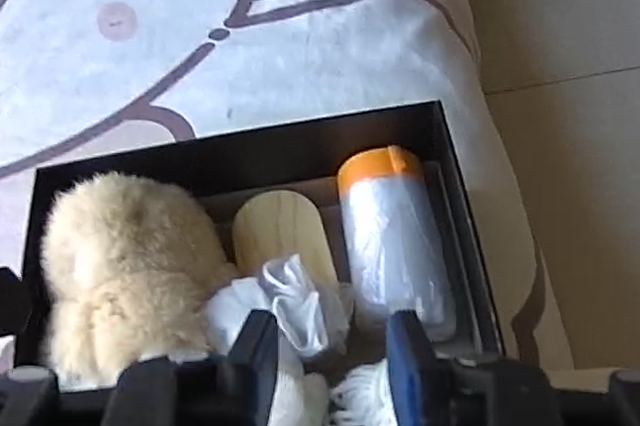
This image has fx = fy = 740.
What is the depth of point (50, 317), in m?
0.30
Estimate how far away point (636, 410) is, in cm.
7.9
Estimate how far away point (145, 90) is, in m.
0.46
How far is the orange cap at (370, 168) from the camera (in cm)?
36.1
